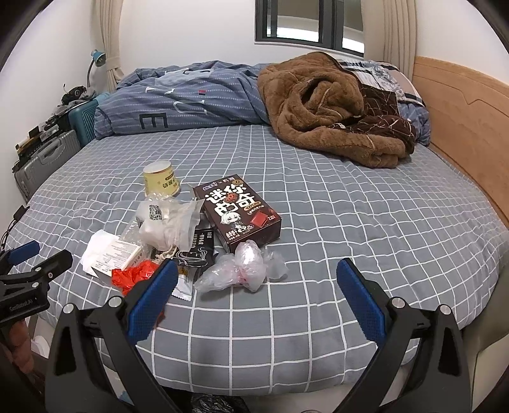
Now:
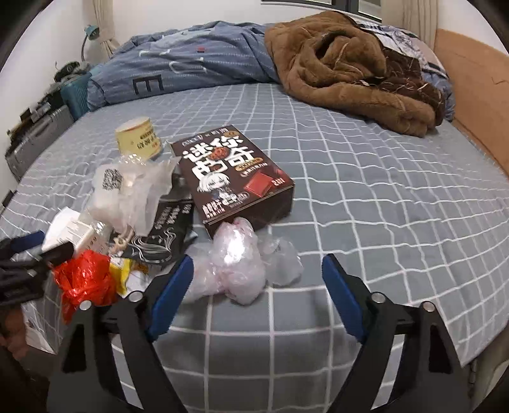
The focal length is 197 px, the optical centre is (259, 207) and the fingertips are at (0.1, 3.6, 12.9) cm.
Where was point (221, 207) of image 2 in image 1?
[237, 233]
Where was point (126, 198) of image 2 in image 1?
[169, 227]
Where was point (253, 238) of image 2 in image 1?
[259, 251]
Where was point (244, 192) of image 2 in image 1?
[251, 224]
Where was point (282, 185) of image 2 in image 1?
[273, 219]
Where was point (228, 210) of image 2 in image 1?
[242, 235]
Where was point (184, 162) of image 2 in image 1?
[207, 203]
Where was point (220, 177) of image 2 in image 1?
[234, 215]
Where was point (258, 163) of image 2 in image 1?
[258, 205]
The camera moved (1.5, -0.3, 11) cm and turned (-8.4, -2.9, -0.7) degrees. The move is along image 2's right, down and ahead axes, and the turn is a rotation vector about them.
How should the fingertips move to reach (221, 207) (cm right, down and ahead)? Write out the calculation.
In image 1: (237, 233)
Lens distortion: small
Without the rotation = (237, 233) rotated by (8.4, 2.9, 0.7) degrees = (247, 204)
Disparity in x = 247 - 221 = 26 px
Pixels from centre = 247 - 259 = -12 px
Depth = (focal length × move right - pixels from centre × move ahead) / disparity = (197 × 1.5 - (-12) × 11) / 26 = (295.5 - (-132)) / 26 = 427.5 / 26 = 16.4 cm
Right of the camera = (x - centre x) × depth / focal length = (221 - 259) × 16.4 / 197 = -3.2 cm
Down from the camera = (y - centre y) × depth / focal length = (207 - 207) × 16.4 / 197 = 0.0 cm
Offset = (right, down, depth) - fingertips = (-3.2, 0.0, 16.4) - (0.1, 3.6, 12.9) = (-3.3, -3.6, 3.5) cm
Would closing now pinch that exact spot? no
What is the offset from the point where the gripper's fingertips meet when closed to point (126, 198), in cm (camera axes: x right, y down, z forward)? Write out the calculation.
In image 1: (169, 227)
Lens distortion: too large to triangulate
Estimated depth ≈ 16.5 cm
Right of the camera ≈ -13.5 cm
Down from the camera ≈ -0.8 cm
Offset = (right, down, depth) - fingertips = (-13.5, -0.8, 16.5) - (0.1, 3.6, 12.9) = (-13.6, -4.4, 3.6) cm
Would closing now pinch that exact spot? no
